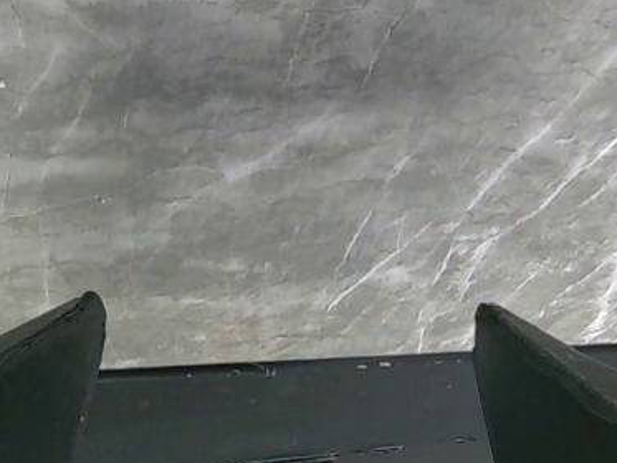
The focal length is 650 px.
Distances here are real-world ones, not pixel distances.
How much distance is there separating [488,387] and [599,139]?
0.417ft

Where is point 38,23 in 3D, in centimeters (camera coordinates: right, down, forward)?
(-6.5, -5.0, 15.6)

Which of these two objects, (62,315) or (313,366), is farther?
(313,366)

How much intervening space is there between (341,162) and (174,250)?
2.43 inches

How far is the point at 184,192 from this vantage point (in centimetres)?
19.9

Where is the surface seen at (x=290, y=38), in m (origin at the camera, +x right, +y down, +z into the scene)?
(-0.005, -0.052, 0.174)

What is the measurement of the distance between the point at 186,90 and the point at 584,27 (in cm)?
11.9

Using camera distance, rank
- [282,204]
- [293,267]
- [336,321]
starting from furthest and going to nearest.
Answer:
1. [336,321]
2. [293,267]
3. [282,204]

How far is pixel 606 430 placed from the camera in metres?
0.082

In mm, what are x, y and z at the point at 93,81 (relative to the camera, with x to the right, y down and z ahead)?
(-56, -39, 169)

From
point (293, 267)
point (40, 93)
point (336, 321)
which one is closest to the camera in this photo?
point (40, 93)

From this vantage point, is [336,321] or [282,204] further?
[336,321]

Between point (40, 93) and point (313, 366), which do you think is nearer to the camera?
point (40, 93)

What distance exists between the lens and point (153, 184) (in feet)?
0.639

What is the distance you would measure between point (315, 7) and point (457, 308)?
0.148m

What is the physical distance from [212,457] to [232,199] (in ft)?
0.470

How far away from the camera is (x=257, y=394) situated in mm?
273

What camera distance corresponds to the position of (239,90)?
0.181m

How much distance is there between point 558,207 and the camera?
0.243 metres

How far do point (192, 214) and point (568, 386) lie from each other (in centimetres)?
13.7

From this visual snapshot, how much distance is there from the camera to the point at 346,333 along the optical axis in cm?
26.3

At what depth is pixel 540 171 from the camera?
0.228 meters

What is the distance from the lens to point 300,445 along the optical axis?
302 millimetres
